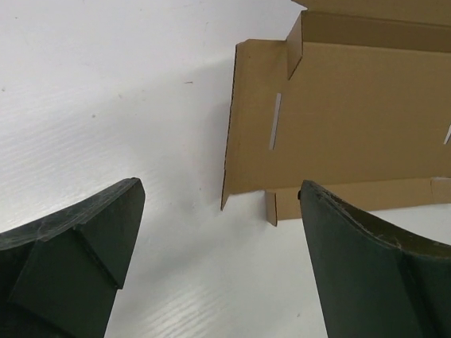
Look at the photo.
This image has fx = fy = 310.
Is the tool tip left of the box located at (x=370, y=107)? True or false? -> true
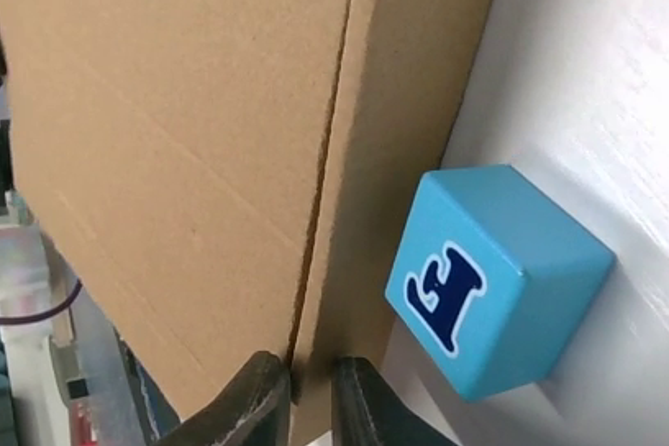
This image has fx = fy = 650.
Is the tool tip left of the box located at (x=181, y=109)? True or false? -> false
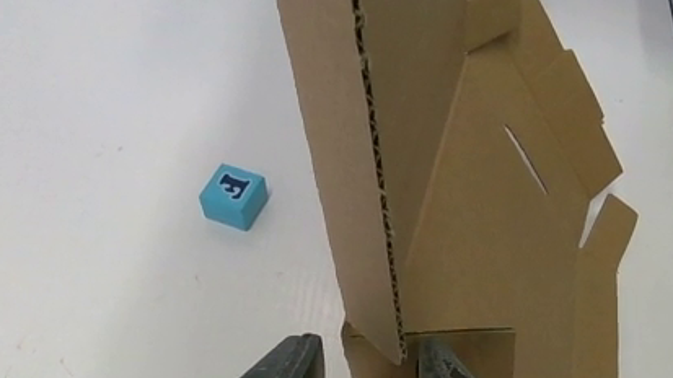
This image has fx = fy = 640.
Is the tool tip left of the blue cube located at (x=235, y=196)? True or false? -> false
